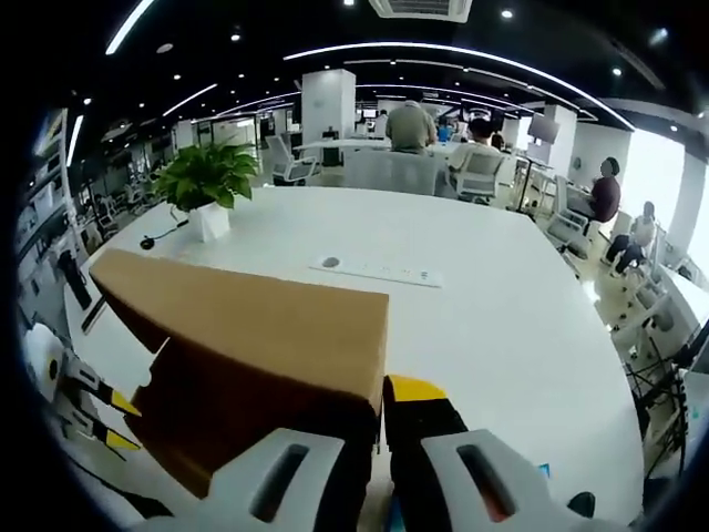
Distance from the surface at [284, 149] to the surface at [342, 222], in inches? I get 84.9 in.
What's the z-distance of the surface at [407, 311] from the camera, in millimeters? I'd say 419 mm.
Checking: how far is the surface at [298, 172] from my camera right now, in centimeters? It's 242.6 cm away.
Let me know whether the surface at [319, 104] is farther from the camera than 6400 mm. No
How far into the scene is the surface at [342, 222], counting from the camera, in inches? Estimated at 28.4 in.
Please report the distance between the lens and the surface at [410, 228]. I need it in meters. Roughly 0.691 m.
